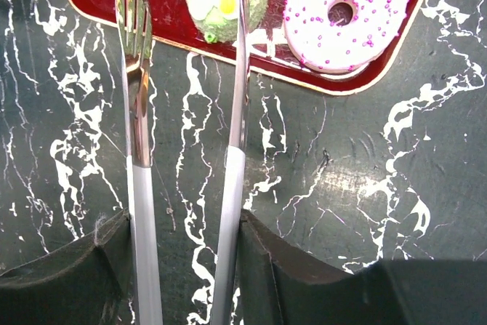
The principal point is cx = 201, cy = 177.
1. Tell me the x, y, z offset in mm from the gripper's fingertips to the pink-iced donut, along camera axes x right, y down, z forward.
(88, -94, 38)
